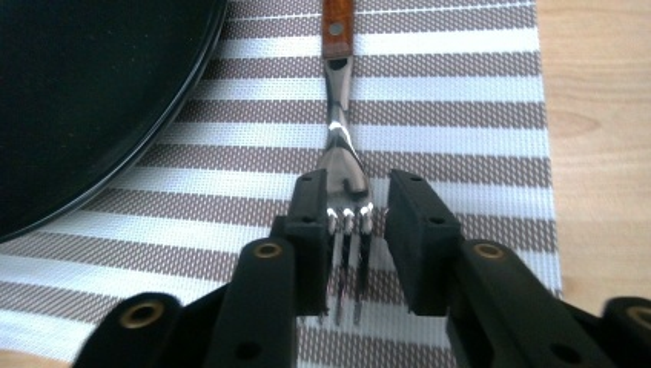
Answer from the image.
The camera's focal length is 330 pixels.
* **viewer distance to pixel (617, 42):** 12.5 centimeters
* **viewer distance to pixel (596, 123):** 11.9 centimeters
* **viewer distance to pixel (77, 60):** 16.7 centimeters
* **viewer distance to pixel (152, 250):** 13.8 centimeters
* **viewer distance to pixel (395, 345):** 11.1 centimeters
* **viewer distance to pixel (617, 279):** 10.5 centimeters
